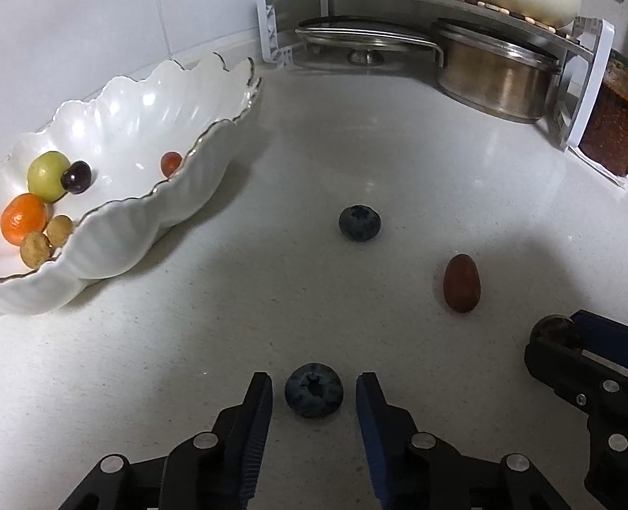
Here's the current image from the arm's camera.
what is distance between pixel [132, 418] and pixel [324, 329]
(1) 10 cm
(2) 14 cm
(3) 20 cm
(4) 7 cm
1
does pixel [506, 118] sit further than 10 cm away from the lens
(1) No
(2) Yes
2
How far from the camera would you say the desk located at [161, 363] is?
(1) 6 cm
(2) 13 cm
(3) 3 cm
2
